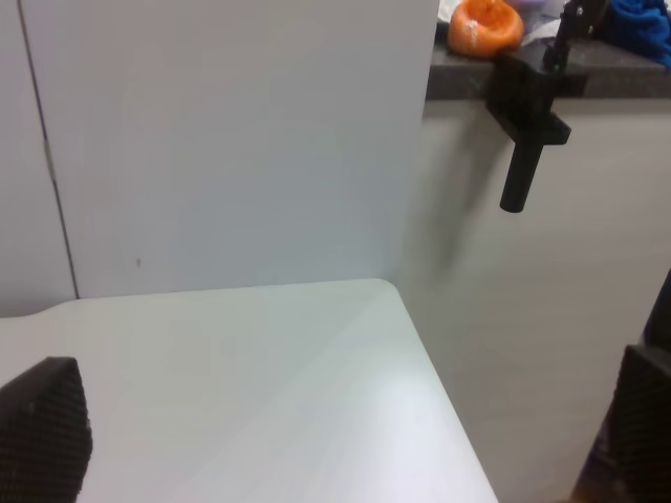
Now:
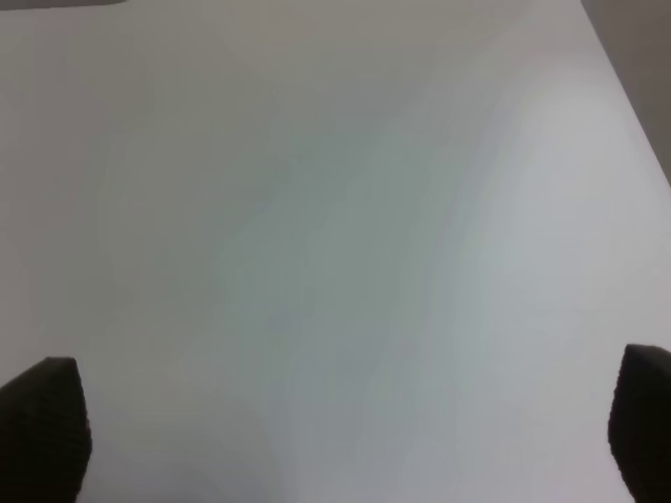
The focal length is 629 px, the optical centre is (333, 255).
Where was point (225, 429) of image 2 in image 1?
out of view
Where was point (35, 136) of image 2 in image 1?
out of view
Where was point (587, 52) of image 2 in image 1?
[403, 351]
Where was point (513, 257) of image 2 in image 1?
out of view
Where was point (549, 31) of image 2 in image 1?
[375, 334]
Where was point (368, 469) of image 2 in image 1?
out of view
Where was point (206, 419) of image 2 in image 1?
out of view
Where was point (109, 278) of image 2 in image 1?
out of view
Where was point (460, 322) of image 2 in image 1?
out of view
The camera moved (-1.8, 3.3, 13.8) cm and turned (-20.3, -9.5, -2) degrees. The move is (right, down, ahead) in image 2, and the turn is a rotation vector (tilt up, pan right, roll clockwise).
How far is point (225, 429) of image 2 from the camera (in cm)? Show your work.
Match in image 1: out of view, so can't triangulate
Estimated depth ≈ 32.4 cm
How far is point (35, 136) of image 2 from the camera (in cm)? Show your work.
Match in image 1: out of view, so can't triangulate
Estimated depth ≈ 47.0 cm
